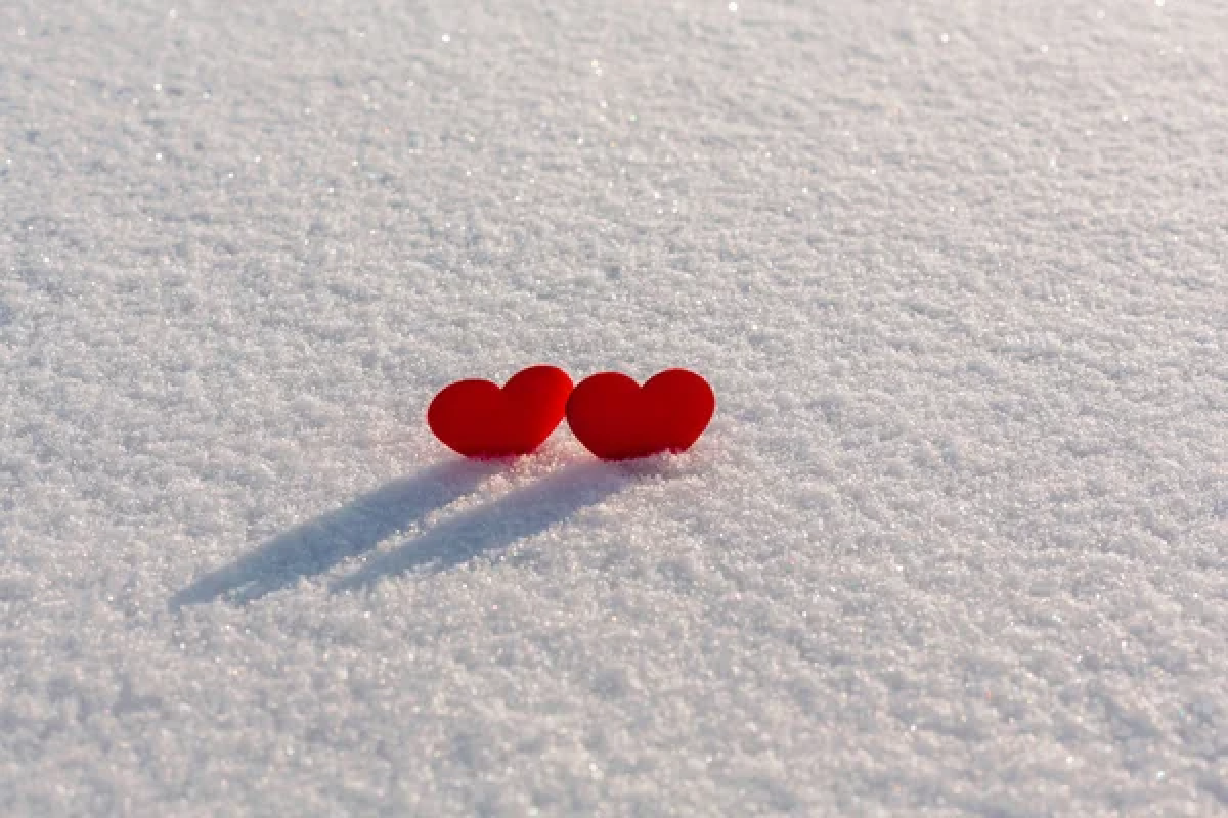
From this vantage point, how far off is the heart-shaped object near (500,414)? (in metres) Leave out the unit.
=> 0.601
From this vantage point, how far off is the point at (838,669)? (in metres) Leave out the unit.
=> 0.536
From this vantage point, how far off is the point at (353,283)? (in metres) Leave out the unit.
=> 0.699
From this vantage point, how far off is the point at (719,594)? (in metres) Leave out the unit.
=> 0.559
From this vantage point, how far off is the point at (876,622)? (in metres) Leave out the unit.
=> 0.550
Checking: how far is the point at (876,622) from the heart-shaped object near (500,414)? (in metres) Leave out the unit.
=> 0.120
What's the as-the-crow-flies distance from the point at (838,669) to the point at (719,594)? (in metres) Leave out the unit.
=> 0.040
